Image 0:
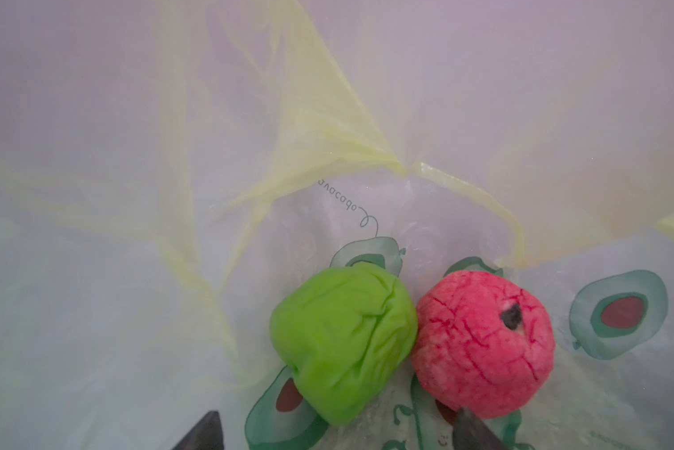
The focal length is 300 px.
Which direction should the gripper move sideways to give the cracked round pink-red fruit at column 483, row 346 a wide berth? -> Left
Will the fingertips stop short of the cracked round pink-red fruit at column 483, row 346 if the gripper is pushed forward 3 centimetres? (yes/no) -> Yes
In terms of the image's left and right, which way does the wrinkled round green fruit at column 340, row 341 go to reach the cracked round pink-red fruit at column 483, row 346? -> Right
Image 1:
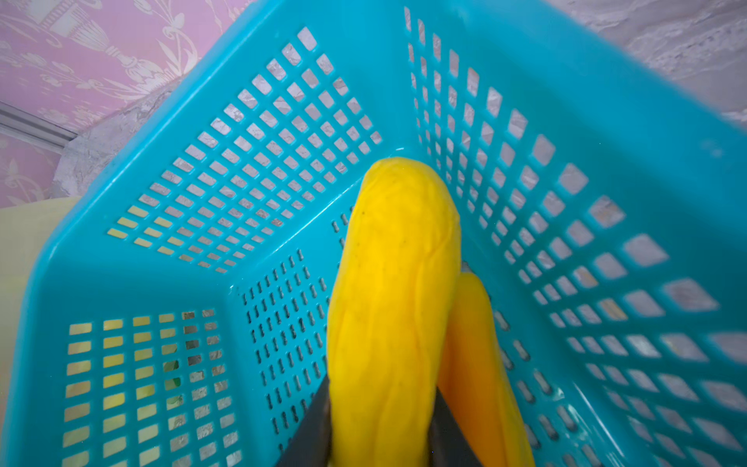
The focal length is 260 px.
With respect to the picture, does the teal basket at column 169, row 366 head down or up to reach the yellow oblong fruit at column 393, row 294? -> Up
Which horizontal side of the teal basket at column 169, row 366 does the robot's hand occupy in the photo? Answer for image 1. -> Right
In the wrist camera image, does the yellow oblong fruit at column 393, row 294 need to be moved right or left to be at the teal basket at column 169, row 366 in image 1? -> Left
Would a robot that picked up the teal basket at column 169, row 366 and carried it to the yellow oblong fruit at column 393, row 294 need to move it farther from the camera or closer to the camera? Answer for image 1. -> Closer
